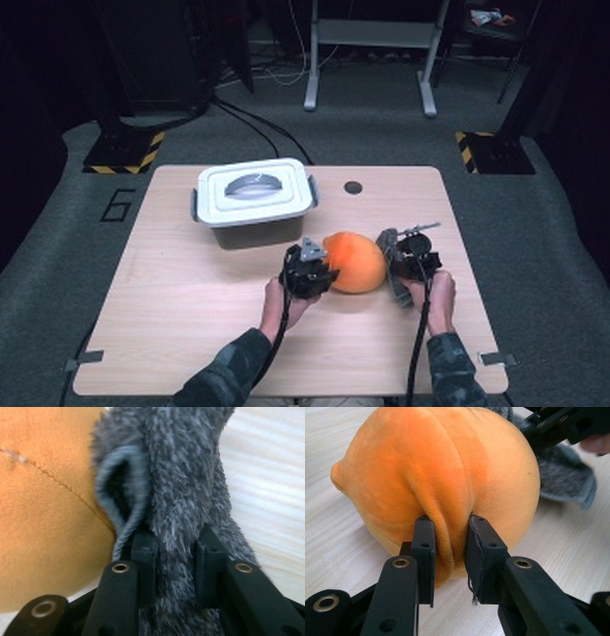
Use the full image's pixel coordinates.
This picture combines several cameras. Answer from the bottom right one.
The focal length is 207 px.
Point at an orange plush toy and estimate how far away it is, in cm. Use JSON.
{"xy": [439, 478], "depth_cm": 8.4}
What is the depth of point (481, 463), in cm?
9.0
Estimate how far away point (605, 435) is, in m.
0.14
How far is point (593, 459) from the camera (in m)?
0.29
